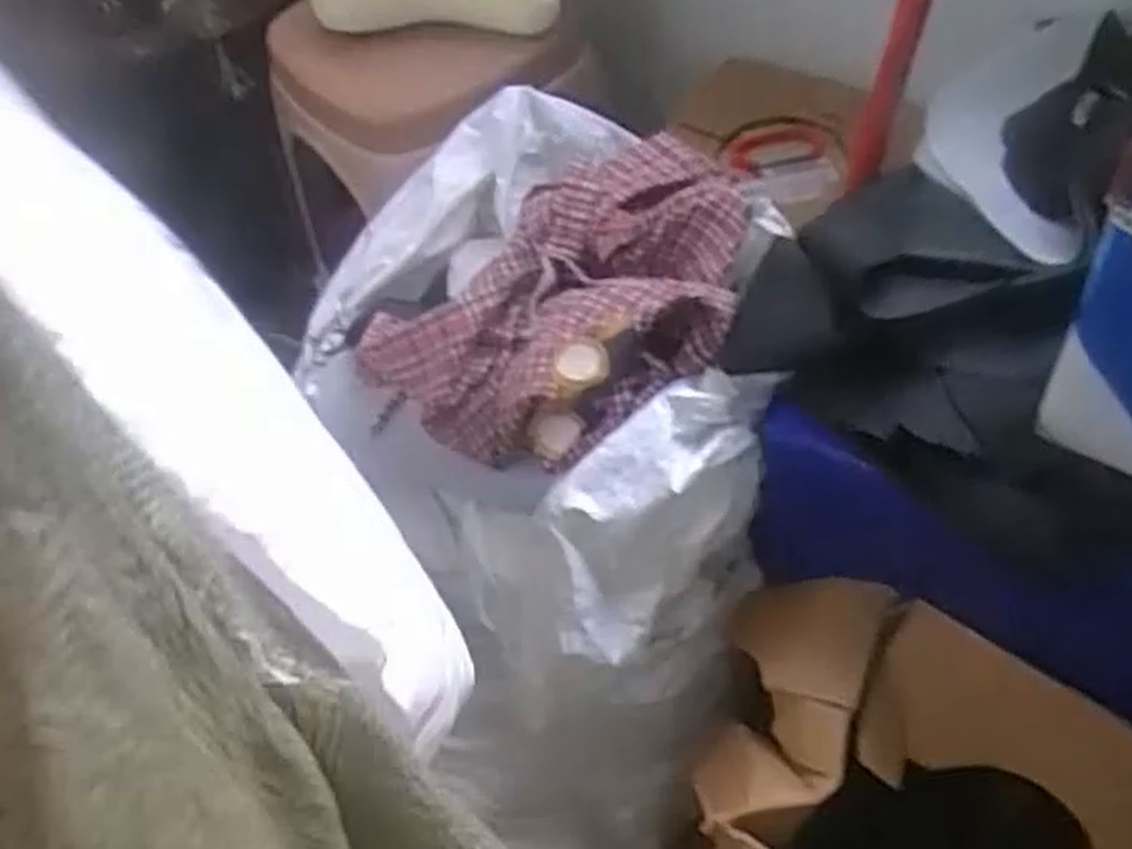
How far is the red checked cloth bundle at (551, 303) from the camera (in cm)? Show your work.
Edges: (387, 412), (730, 171)
True size ~ 31.1 cm
Apparent size = sqrt((730 - 387)**2 + (412 - 171)**2) = 419 px
Focal length ~ 1020 px
Depth = focal length * true size / apparent size = 1020 * 31.1 / 419 = 75.7 cm
